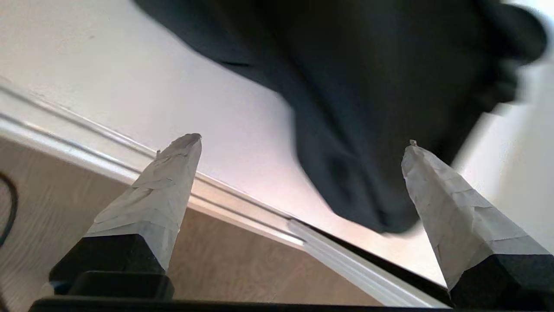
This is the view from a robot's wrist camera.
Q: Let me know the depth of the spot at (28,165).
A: 546 millimetres
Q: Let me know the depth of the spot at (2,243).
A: 542 millimetres
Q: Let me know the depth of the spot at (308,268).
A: 1039 millimetres
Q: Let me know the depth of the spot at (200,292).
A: 802 millimetres
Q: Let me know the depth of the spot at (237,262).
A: 860 millimetres
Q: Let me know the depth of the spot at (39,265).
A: 580 millimetres
